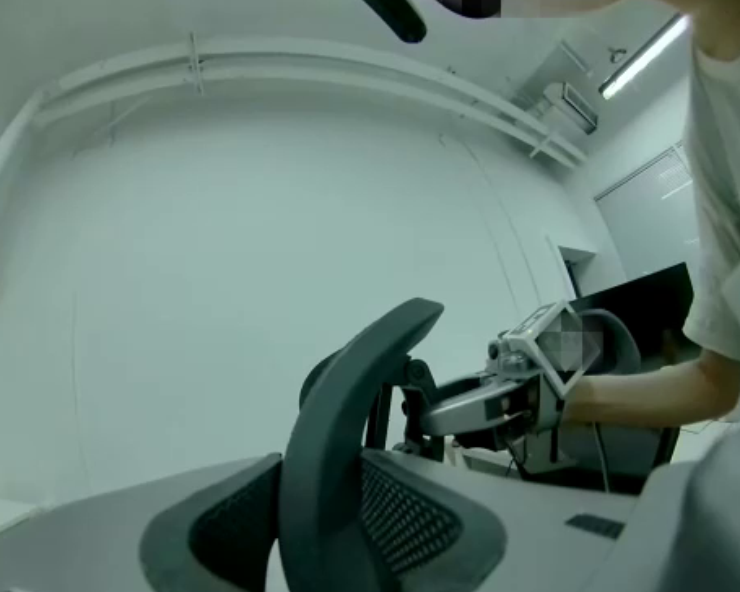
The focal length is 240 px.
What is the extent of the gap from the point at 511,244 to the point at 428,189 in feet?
2.293

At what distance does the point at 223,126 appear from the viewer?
1176mm

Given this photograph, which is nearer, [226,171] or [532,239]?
[226,171]

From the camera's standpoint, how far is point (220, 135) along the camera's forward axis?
44.93 inches

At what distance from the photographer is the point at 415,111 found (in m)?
1.900

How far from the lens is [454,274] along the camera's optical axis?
1.359 meters

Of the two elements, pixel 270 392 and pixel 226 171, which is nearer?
pixel 270 392

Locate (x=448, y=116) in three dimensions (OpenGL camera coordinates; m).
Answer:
(0.773, 1.659, -2.083)

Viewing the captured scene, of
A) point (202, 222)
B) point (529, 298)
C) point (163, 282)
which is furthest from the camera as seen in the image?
point (529, 298)

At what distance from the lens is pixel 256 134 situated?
4.020ft

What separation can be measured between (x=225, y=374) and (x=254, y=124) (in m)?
1.448

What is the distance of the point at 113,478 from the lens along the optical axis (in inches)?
17.53

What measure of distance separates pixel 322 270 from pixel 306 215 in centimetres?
30.1

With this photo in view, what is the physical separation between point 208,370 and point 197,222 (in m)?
0.678

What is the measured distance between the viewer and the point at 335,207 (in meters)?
1.219

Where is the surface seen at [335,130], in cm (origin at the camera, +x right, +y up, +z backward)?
(-17.7, 106.5, -144.8)

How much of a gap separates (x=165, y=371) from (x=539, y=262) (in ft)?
7.788

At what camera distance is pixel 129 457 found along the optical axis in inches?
20.10

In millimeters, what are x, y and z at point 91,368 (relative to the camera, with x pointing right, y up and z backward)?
(-1080, -255, -556)

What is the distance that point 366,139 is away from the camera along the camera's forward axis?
59.52 inches

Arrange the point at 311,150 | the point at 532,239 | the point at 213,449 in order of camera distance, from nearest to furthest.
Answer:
the point at 213,449, the point at 311,150, the point at 532,239

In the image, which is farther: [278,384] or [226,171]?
[226,171]

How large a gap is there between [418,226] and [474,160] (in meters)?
1.073
